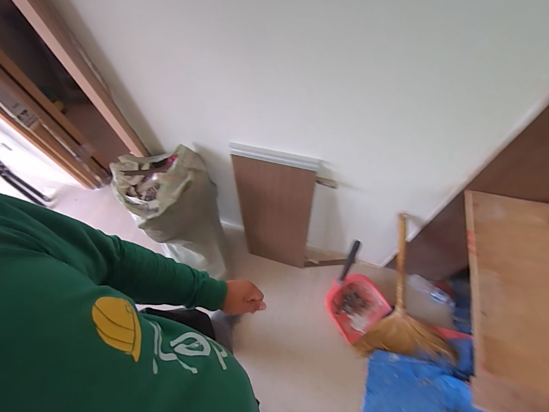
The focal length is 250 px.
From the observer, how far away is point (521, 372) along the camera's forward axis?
19.60 inches

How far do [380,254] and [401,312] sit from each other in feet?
0.881

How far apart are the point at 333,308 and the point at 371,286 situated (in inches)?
9.01

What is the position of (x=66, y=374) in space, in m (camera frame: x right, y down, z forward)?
(-0.167, 0.135, 0.203)

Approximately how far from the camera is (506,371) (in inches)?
19.76

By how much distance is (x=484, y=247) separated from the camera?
2.082ft

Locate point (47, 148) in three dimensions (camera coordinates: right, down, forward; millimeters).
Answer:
(-1285, -325, 1433)

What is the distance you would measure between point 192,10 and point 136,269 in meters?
0.439

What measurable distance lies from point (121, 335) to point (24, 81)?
1.623 m

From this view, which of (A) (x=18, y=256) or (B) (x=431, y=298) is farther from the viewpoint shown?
(B) (x=431, y=298)

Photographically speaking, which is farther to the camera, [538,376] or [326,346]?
[326,346]

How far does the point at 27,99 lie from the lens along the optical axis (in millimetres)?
1260

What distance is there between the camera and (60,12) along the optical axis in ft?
2.067

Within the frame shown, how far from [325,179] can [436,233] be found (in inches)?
18.85

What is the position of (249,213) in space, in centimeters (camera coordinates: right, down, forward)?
(-12.0, 3.8, 120.8)

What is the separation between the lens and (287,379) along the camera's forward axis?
3.737 feet

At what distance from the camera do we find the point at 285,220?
3.710ft

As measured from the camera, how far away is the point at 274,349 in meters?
1.228

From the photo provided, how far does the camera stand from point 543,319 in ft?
1.802

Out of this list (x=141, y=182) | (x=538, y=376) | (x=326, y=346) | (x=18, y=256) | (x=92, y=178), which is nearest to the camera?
(x=18, y=256)

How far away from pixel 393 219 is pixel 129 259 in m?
0.870

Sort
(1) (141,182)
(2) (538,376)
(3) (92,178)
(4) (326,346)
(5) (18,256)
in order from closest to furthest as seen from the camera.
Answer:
(5) (18,256) → (2) (538,376) → (1) (141,182) → (4) (326,346) → (3) (92,178)

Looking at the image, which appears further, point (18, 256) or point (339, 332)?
point (339, 332)
